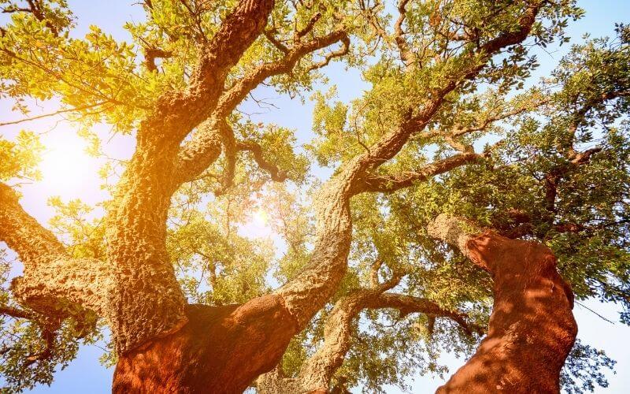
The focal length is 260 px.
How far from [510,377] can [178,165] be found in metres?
6.10

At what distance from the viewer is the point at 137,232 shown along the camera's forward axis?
12.3 feet

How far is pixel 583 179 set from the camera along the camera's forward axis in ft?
19.8

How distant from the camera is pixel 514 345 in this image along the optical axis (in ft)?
9.96

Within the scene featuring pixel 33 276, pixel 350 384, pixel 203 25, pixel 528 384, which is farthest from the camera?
pixel 350 384

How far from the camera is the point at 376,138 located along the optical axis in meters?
9.54

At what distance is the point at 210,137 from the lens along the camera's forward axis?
6.19 meters

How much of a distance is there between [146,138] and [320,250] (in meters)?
3.92

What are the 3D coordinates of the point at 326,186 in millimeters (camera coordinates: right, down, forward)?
(342, -318, 7652)

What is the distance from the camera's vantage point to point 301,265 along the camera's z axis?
1162 cm

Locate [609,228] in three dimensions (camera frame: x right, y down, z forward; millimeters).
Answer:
(7256, 767, 6305)

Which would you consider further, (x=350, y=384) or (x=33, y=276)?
(x=350, y=384)

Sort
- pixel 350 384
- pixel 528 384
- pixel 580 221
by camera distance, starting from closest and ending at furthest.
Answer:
pixel 528 384 → pixel 580 221 → pixel 350 384

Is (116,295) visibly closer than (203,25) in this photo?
Yes

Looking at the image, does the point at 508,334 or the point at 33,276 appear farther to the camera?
the point at 33,276

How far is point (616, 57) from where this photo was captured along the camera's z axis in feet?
20.4

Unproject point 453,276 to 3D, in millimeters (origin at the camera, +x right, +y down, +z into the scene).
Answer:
(4053, 2308, 7453)

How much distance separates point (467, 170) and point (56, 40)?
8857mm

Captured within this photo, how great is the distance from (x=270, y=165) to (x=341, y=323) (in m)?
6.71

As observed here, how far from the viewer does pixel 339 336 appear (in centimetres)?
784

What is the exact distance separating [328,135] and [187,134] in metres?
7.62

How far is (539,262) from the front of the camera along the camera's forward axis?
4.12m

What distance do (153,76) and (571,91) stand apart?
1002 cm
